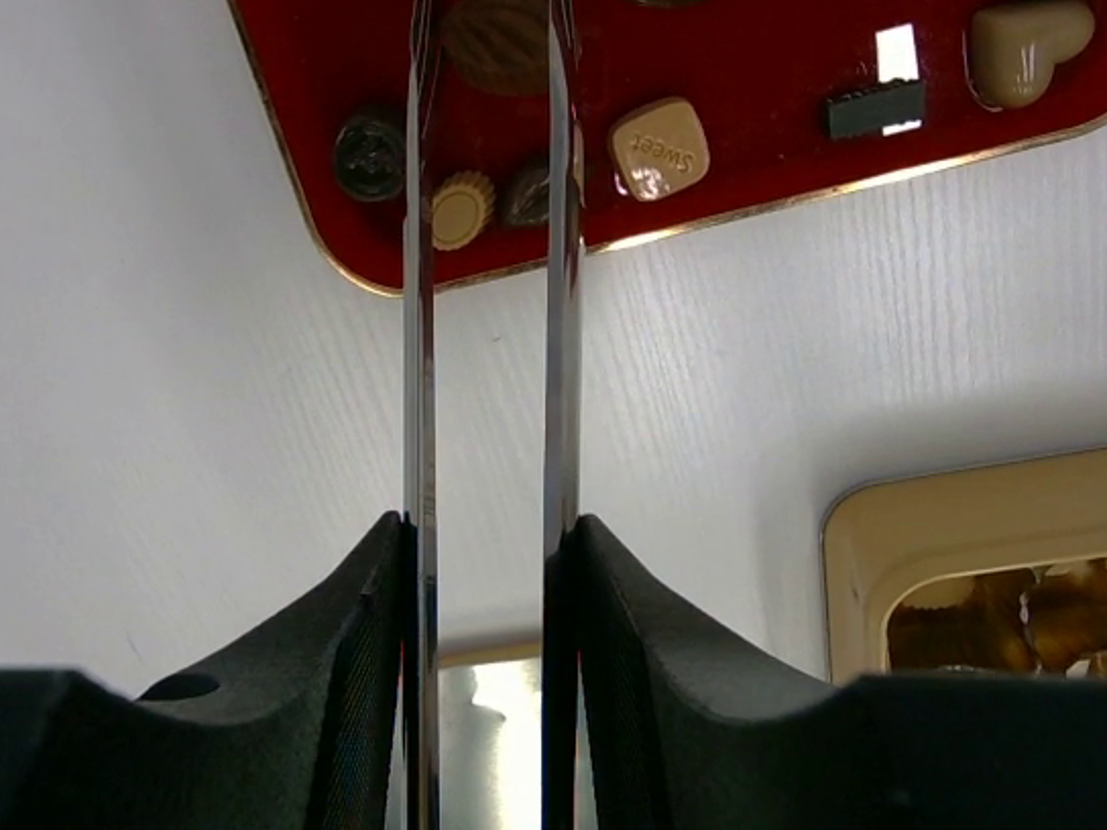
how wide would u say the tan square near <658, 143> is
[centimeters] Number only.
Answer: 2.6
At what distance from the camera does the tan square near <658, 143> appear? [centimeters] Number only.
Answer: 22.5
